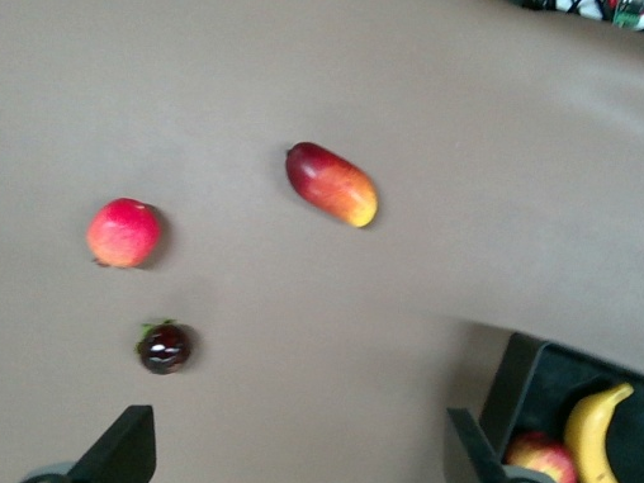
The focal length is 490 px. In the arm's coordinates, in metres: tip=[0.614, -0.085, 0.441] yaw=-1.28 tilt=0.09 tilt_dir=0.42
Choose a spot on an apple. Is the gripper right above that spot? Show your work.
Apple: at (124, 230)
Where the gripper would land: (326, 297)
Error right in the image ≈ -0.220 m
Error up in the image ≈ 0.086 m
Image right, in the arm's axes = (cos(yaw), sin(yaw)) = (cos(-1.28), sin(-1.28)) = (0.287, -0.958)
Image up, in the arm's axes = (-sin(yaw), cos(yaw)) = (0.958, 0.287)
Move = error right * image right + error up * image up = -0.220 * (0.287, -0.958) + 0.086 * (0.958, 0.287) = (0.019, 0.235) m
New position = tip + move = (0.614, -0.085) + (0.019, 0.235) = (0.633, 0.150) m
Distance to move = sqrt(0.019^2 + 0.235^2) = 0.236 m
Lined up (within 0.02 m)? 0.236 >= 0.02, so no
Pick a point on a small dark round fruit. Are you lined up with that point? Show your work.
Small dark round fruit: at (164, 349)
Where the gripper would land: (326, 297)
Error right in the image ≈ -0.186 m
Error up in the image ≈ -0.051 m
Image right, in the arm's axes = (cos(yaw), sin(yaw)) = (cos(-1.28), sin(-1.28)) = (0.287, -0.958)
Image up, in the arm's axes = (-sin(yaw), cos(yaw)) = (0.958, 0.287)
Move = error right * image right + error up * image up = -0.186 * (0.287, -0.958) + (-0.051) * (0.958, 0.287) = (-0.102, 0.164) m
New position = tip + move = (0.614, -0.085) + (-0.102, 0.164) = (0.512, 0.079) m
Distance to move = sqrt((-0.102)^2 + 0.164^2) = 0.193 m
Lined up (within 0.02 m)? 0.193 >= 0.02, so no
